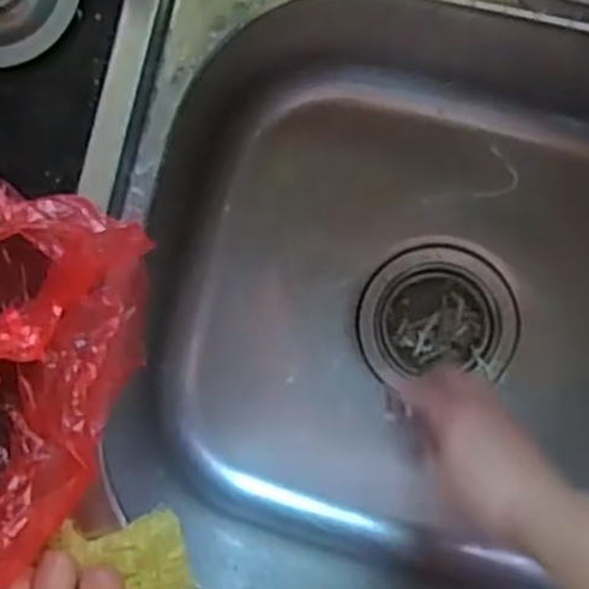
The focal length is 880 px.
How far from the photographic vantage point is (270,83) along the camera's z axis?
0.568 m

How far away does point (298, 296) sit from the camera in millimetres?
655

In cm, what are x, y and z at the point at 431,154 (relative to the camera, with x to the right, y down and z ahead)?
(10.4, -10.8, 68.4)

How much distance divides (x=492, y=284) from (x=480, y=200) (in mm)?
83

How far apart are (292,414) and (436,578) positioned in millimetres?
145

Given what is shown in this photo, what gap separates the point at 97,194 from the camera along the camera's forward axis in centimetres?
42.7

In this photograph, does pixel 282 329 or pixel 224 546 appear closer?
pixel 224 546

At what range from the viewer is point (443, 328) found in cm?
65.0

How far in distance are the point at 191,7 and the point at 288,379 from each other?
0.300 metres

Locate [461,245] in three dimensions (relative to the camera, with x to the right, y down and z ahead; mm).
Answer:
(116, -35, 634)

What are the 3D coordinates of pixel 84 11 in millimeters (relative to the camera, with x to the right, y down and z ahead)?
(-103, -139, 418)

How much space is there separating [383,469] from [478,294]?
143 mm

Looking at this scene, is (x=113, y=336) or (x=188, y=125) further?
(x=188, y=125)

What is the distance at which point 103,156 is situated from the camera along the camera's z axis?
16.85 inches

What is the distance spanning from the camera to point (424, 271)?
2.081ft

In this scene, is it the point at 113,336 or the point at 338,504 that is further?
the point at 338,504

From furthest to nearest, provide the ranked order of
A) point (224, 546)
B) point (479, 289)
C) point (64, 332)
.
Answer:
1. point (479, 289)
2. point (224, 546)
3. point (64, 332)

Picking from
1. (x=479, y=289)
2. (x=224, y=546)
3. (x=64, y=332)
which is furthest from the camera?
(x=479, y=289)

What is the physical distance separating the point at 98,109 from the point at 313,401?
30.2 centimetres

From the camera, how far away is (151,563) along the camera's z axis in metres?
0.446

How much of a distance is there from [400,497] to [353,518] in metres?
0.040

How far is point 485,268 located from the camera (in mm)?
634

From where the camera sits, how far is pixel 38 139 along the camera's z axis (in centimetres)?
42.3
